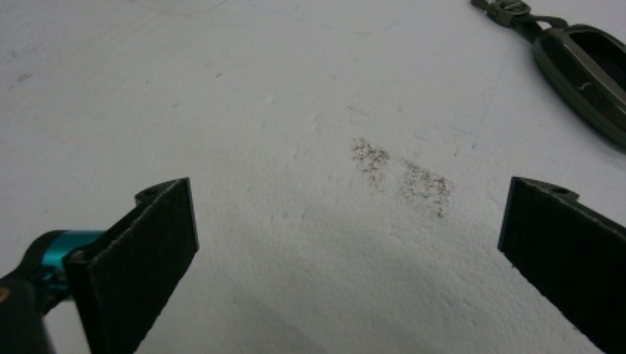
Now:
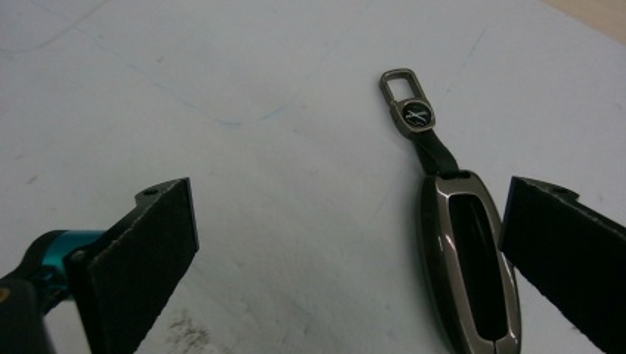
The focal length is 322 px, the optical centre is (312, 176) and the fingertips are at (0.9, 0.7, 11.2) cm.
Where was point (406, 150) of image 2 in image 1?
[510, 34]
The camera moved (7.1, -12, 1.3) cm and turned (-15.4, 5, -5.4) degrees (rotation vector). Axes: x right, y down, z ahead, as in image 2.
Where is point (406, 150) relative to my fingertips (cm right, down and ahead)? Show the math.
In image 1: (510, 34)
Lens distortion: small
With the camera's turn undone = (510, 34) rotated by (15.4, -5, 5.4) degrees = (519, -52)
Shift in y = -52 - 150 = -202 px
Pixels from centre = -52 - 176 = -228 px
Depth = (focal length * move down - pixels from centre * move ahead) / shift = (322 * (-12) - (-228) * 1.3) / (-202) = (-3864 - (-296.4)) / (-202) = -3567.6 / (-202) = 17.7 cm
Right of the camera = (x - centre x) * depth / focal length = (406 - 312) * 17.7 / 322 = 5.2 cm
Down from the camera = (y - centre y) * depth / focal length = (150 - 176) * 17.7 / 322 = -1.4 cm
From the fingertips = (right, down, depth) - fingertips = (5.2, -1.4, 17.7) - (0.9, 0.7, 11.2) = (4.3, -2.1, 6.5) cm
Would closing now pinch that exact spot? no
